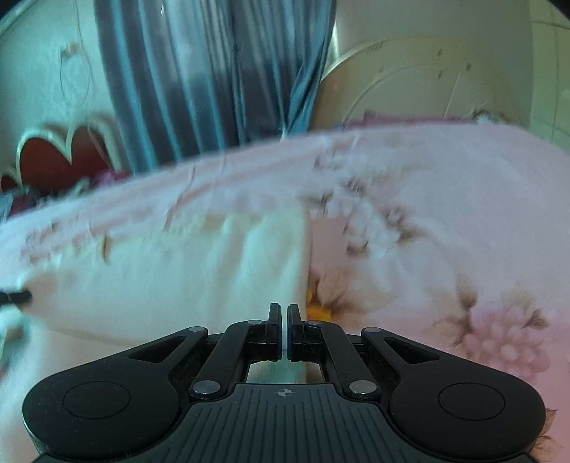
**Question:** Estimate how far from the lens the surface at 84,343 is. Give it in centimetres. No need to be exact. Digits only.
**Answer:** 19

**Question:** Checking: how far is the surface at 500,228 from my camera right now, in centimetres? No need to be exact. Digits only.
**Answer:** 23

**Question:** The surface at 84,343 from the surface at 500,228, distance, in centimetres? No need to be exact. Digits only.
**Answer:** 46

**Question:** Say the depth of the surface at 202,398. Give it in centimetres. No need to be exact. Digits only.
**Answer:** 5

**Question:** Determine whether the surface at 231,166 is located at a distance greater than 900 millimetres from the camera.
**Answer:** no

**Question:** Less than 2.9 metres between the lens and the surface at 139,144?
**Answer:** yes

